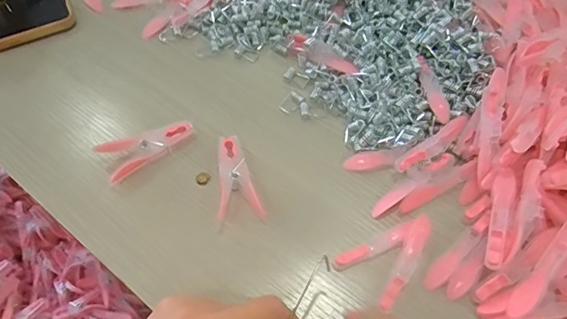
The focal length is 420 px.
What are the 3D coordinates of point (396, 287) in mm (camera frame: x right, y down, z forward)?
(75, 86, 281)

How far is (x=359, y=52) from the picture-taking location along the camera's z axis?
0.392m

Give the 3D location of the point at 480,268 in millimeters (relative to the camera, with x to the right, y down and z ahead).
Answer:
(136, 75, 290)

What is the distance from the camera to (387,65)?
0.385 metres

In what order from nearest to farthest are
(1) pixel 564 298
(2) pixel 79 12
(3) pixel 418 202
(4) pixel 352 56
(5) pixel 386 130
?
(1) pixel 564 298 < (3) pixel 418 202 < (5) pixel 386 130 < (4) pixel 352 56 < (2) pixel 79 12

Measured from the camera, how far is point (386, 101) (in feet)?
1.188

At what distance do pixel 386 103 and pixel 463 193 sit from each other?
0.097m

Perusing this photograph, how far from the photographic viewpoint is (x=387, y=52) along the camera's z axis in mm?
395

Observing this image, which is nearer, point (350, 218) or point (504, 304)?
point (504, 304)

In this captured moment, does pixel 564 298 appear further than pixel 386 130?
No

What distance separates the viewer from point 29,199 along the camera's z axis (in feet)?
2.540

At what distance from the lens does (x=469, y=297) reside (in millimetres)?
284

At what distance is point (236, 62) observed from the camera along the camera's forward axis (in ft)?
1.347

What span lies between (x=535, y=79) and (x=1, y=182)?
85.9 centimetres

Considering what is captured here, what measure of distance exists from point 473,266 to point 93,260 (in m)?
0.596

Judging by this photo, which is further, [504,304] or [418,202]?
[418,202]

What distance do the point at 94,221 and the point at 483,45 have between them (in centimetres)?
36.2

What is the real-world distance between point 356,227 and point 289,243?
52 mm

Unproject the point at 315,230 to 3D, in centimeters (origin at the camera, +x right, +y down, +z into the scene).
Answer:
(2.4, 5.3, 31.5)

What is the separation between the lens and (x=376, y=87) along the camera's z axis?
37.0cm

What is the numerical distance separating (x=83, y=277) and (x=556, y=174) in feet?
2.295

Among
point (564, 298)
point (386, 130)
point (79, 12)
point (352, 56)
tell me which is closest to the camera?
point (564, 298)

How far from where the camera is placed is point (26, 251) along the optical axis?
29.15 inches
